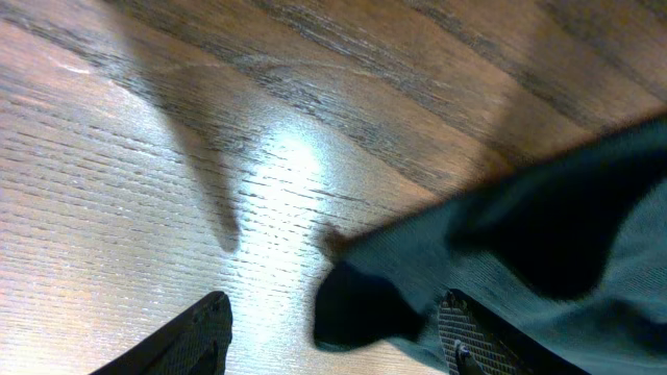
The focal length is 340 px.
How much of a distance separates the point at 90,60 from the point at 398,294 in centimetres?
11.1

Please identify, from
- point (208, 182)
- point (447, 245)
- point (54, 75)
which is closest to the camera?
point (54, 75)

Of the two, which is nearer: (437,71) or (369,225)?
(437,71)

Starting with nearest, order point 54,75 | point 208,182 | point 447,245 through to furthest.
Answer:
point 54,75 → point 208,182 → point 447,245

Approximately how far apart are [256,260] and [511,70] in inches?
3.32

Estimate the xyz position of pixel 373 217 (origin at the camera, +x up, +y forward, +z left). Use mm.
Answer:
(-8, 95, -10)

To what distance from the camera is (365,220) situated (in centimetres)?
9.5

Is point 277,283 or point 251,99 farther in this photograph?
point 277,283

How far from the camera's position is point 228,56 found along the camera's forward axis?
6.2 centimetres

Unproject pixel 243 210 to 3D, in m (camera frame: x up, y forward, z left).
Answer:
(-0.006, 0.090, 0.025)

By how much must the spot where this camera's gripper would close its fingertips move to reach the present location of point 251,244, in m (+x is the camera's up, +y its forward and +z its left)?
(0.017, 0.004, 0.024)

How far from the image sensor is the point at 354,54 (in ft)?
0.206

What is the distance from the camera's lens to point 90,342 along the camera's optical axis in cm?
13.6

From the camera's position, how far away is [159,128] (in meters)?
0.071

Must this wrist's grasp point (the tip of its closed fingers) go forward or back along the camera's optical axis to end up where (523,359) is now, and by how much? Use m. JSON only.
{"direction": "back", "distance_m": 0.037}

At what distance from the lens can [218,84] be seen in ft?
0.214

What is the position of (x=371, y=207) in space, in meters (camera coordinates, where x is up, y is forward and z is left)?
(-0.005, 0.092, -0.010)

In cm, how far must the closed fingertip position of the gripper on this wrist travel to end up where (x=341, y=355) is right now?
8.0

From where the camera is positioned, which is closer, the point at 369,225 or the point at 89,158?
the point at 89,158

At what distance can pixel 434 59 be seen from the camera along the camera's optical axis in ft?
0.212

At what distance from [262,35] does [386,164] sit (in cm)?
4.0

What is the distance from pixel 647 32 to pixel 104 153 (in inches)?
4.44

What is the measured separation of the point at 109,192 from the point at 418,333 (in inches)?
4.84

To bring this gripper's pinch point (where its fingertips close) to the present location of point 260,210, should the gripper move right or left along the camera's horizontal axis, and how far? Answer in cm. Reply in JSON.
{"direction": "left", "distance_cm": 1.9}

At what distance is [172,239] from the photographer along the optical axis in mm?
96

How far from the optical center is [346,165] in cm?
8.1
